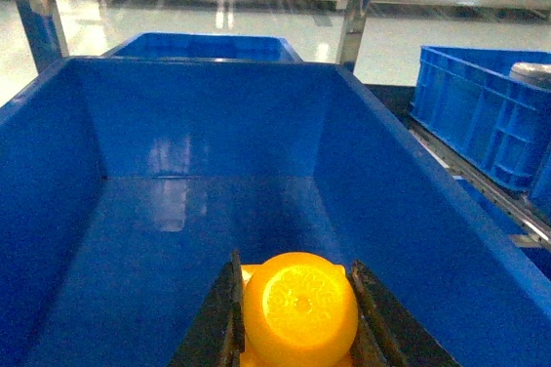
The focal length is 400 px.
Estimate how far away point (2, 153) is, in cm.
31.6
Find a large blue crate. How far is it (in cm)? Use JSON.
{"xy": [497, 119], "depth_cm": 63.9}
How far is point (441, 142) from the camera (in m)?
0.837
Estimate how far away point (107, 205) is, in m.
0.521
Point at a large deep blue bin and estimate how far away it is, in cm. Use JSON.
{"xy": [95, 205], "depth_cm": 51.7}
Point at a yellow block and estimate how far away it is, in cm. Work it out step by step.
Position in the image: (300, 309)
Edges: (246, 333), (355, 333)
Span in pixels = 355 - 246 = 109 px
Actual span ≈ 2.3 cm
Distance from the camera = focal length * actual span / span in pixels = 400 * 2.3 / 109 = 8.4 cm
